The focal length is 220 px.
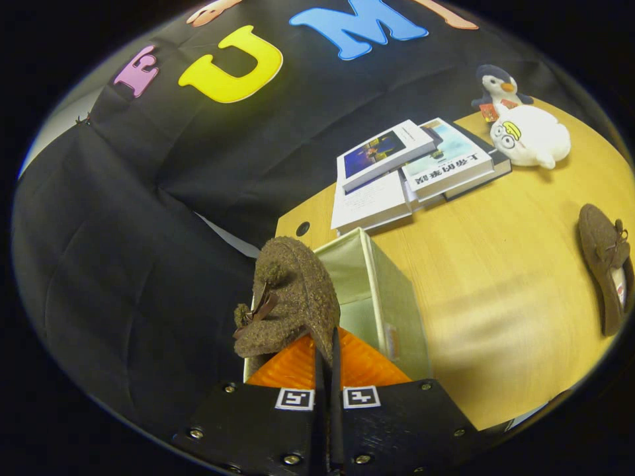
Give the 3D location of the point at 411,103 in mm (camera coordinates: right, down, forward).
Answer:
(282, -489, 505)

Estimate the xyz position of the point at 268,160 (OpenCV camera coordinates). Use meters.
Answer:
(-0.177, -0.314, 0.715)

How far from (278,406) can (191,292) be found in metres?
0.81

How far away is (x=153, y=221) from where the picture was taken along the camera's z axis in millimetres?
666

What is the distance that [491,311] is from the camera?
0.21 m

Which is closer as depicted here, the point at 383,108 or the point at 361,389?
the point at 361,389

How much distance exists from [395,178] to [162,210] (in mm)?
850

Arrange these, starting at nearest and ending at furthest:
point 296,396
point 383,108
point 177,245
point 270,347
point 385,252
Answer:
1. point 296,396
2. point 270,347
3. point 385,252
4. point 383,108
5. point 177,245

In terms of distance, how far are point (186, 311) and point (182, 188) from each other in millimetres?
562

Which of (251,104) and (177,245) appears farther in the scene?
(177,245)

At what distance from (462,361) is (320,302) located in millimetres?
259

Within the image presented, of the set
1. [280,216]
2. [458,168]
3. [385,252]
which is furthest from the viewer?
[280,216]

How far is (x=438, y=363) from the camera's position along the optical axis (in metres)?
0.23

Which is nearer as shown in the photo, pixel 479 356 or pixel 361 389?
pixel 361 389

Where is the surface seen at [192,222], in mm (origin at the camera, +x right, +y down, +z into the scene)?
(-545, -82, 830)

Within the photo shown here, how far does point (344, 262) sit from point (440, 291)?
165 mm

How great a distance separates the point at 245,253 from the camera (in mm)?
1027

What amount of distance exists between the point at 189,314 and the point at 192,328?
0.06 m

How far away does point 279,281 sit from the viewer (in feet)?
0.50

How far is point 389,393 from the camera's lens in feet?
0.19

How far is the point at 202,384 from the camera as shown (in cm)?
51.8

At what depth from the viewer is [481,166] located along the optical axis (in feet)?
0.91

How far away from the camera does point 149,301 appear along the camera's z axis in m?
0.54
